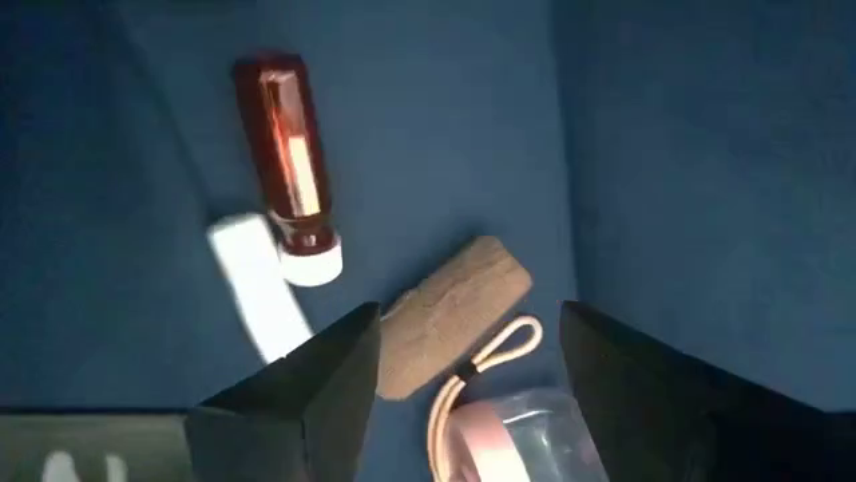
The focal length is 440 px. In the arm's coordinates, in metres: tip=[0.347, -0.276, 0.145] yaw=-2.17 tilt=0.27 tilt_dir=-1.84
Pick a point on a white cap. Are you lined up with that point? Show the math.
White cap: pixel (312, 264)
Going straight down, the gripper lands at: (383, 212)
Gap right in the image ≈ -0.039 m
Gap up in the image ≈ -0.018 m
Image right, in the arm's axes = (cos(yaw), sin(yaw)) = (cos(-2.17), sin(-2.17)) = (-0.564, -0.826)
Image up, in the arm's axes = (-sin(yaw), cos(yaw)) = (0.826, -0.564)
Move = gap right × image right + gap up × image up = -0.039 × (-0.564, -0.826) + (-0.018) × (0.826, -0.564) = (0.007, 0.042) m
New position = tip + move = (0.347, -0.276) + (0.007, 0.042) = (0.354, -0.234) m
Length of the move = √(0.007² + 0.042²) = 0.043 m
Lined up (within 0.02 m)? 0.043 ≥ 0.02, so no
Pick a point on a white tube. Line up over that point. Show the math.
White tube: pixel (256, 287)
Going straight down, the gripper lands at: (383, 212)
Gap right in the image ≈ -0.066 m
Gap up in the image ≈ -0.029 m
Image right, in the arm's axes = (cos(yaw), sin(yaw)) = (cos(-2.17), sin(-2.17)) = (-0.564, -0.826)
Image up, in the arm's axes = (-sin(yaw), cos(yaw)) = (0.826, -0.564)
Move = gap right × image right + gap up × image up = -0.066 × (-0.564, -0.826) + (-0.029) × (0.826, -0.564) = (0.013, 0.071) m
New position = tip + move = (0.347, -0.276) + (0.013, 0.071) = (0.360, -0.205) m
Length of the move = √(0.013² + 0.071²) = 0.072 m
Lined up before the move (within 0.02 m)? 0.072 ≥ 0.02, so no
